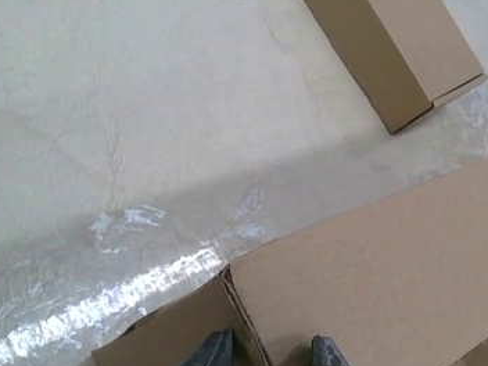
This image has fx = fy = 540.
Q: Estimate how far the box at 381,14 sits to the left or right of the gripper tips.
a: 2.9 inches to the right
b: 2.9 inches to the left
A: a: 2.9 inches to the right
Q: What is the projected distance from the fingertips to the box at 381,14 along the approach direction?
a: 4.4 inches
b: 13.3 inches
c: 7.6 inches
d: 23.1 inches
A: b: 13.3 inches
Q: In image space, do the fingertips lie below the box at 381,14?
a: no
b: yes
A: b: yes
